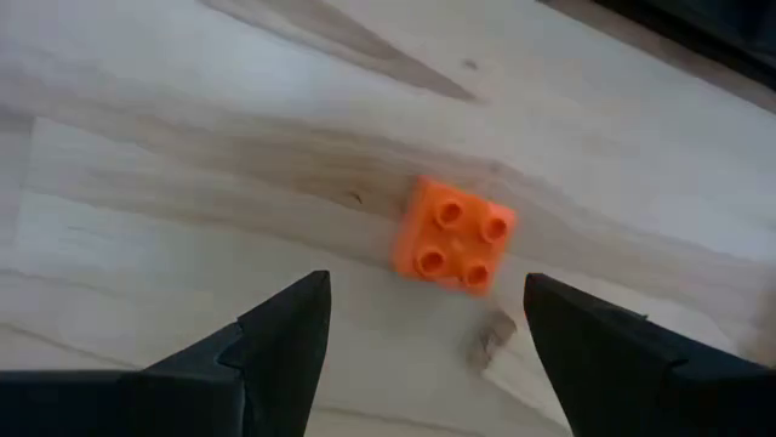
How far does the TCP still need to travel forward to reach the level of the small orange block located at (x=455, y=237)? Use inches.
0.9 inches
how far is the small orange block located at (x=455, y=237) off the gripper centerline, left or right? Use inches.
right by 0.3 inches
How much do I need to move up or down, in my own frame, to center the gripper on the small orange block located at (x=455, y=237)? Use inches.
up by 0.2 inches
